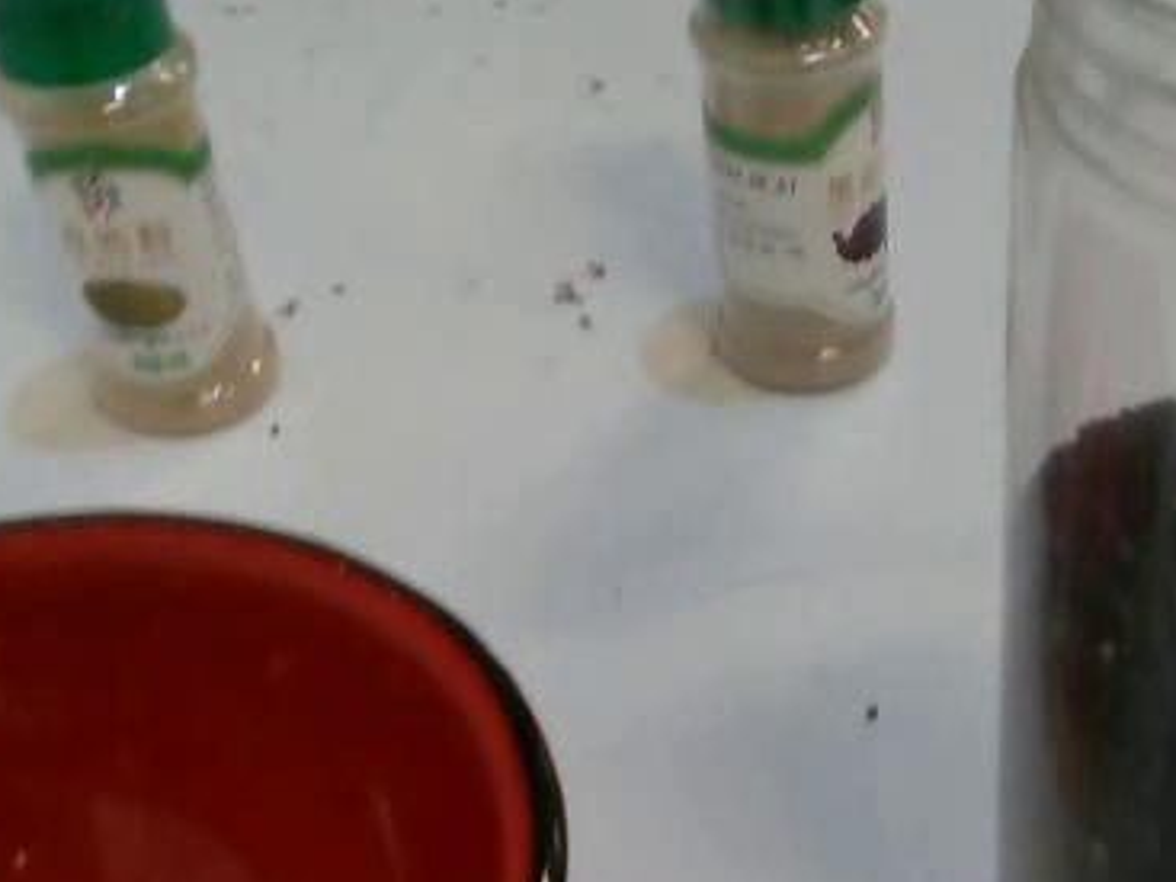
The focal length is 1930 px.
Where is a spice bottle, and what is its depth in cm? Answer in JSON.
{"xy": [799, 171], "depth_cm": 37.9}
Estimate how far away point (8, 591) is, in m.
0.298
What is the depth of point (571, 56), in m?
0.522
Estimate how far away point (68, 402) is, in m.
0.425
